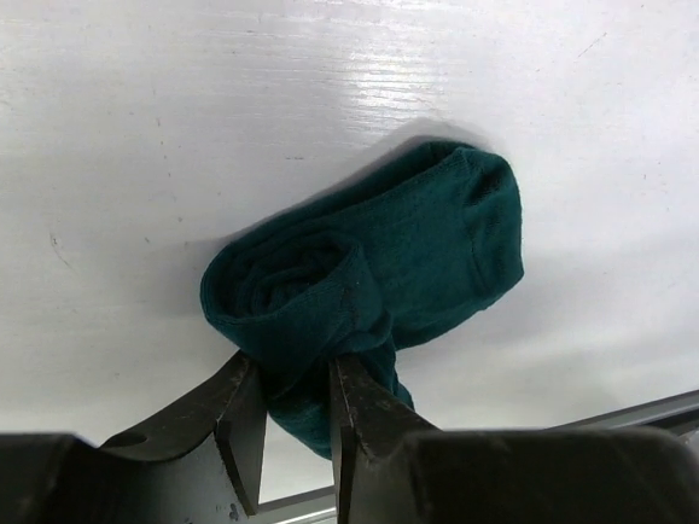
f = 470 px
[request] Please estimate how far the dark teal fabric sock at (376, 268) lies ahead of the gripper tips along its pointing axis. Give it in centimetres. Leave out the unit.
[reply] 1.8
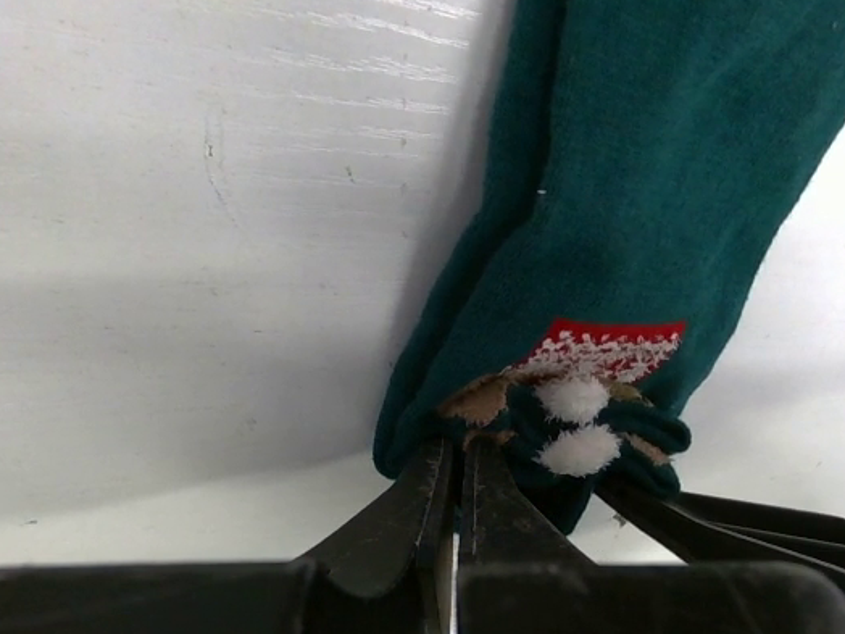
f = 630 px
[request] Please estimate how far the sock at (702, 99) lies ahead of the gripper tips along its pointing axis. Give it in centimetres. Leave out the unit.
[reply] 3.3
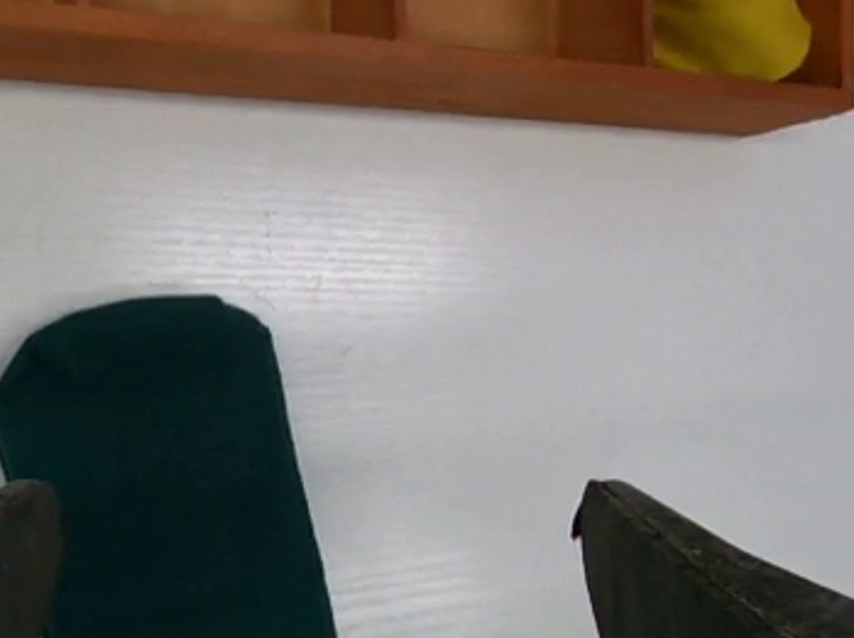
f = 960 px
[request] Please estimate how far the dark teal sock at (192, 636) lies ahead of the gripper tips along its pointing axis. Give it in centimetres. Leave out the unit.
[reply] 4.1
